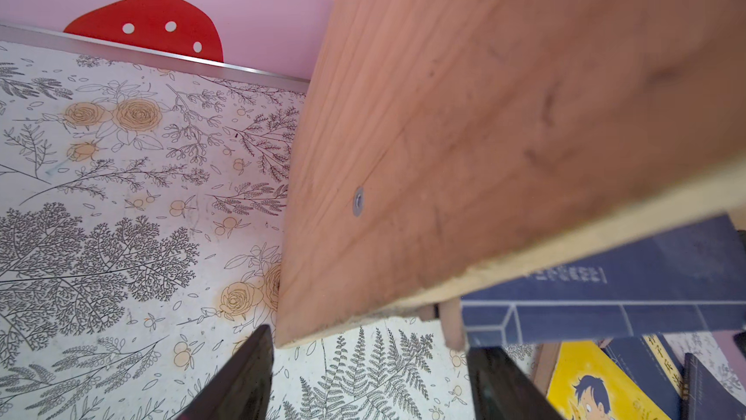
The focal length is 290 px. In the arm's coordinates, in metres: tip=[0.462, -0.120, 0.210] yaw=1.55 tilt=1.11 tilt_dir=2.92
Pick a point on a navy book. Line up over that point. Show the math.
Navy book: at (676, 281)
Spot straight below the gripper: (283, 373)
Gap right in the image: about 0.118 m
Gap up in the image: about 0.020 m
Image right, in the arm's axes = (cos(yaw), sin(yaw)) = (cos(1.55), sin(1.55)) = (0.021, 1.000)
Image up, in the arm's axes = (-sin(yaw), cos(yaw)) = (-1.000, 0.021)
Move = gap right * image right + gap up * image up = 0.118 * (0.021, 1.000) + 0.020 * (-1.000, 0.021) = (-0.018, 0.118) m
New position = tip + move = (0.462, -0.120) + (-0.018, 0.118) = (0.444, -0.002) m
Length of the move = sqrt((-0.018)^2 + 0.118^2) = 0.119 m
Lined up before moving (within 0.02 m)? 0.119 >= 0.02, so no
